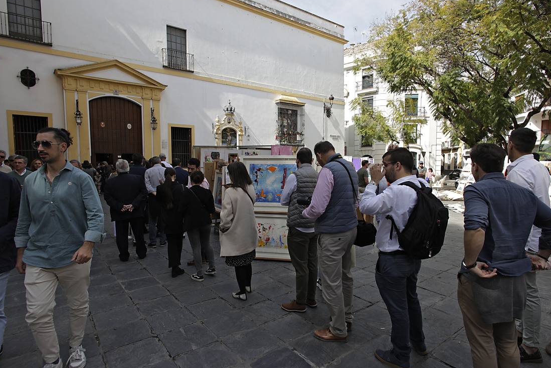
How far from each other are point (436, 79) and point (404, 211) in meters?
12.0

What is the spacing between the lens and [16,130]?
12145 mm

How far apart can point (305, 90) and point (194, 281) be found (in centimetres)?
1750

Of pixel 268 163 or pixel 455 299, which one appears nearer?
pixel 455 299

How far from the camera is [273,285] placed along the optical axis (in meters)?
4.39

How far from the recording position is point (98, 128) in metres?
13.6

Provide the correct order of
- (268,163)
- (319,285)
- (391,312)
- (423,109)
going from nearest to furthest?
(391,312)
(319,285)
(268,163)
(423,109)

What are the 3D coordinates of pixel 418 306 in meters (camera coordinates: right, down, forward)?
(1.23, 1.05, 2.71)

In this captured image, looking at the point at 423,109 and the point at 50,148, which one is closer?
the point at 50,148

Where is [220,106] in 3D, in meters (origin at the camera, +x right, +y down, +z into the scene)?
(-2.73, -3.88, 16.60)

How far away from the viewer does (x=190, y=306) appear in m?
3.79

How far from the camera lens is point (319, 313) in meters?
3.54

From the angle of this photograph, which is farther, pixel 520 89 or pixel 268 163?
pixel 520 89

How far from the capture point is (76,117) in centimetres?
1283

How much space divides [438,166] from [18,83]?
28.6 m

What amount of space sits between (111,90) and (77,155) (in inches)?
116

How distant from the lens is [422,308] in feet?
11.9

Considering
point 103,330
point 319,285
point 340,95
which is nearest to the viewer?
point 103,330

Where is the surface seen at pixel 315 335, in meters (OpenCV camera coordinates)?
(0.38, 1.43, 3.04)

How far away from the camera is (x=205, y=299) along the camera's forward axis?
396cm

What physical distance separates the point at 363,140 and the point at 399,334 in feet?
86.1

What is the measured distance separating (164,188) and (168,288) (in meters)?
1.58

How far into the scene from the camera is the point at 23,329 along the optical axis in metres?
3.39
